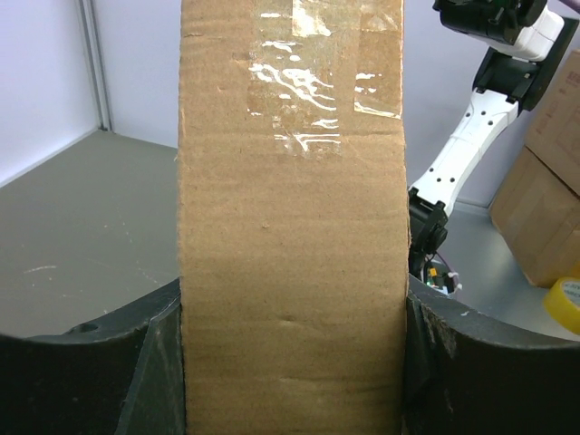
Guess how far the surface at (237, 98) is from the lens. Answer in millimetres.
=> 92 millimetres.
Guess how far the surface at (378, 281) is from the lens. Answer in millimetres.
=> 96 millimetres.
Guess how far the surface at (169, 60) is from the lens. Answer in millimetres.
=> 814 millimetres.
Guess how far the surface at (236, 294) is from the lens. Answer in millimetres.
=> 94 millimetres.
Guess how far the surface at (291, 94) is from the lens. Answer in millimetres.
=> 93 millimetres.
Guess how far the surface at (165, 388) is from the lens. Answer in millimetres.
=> 84 millimetres.
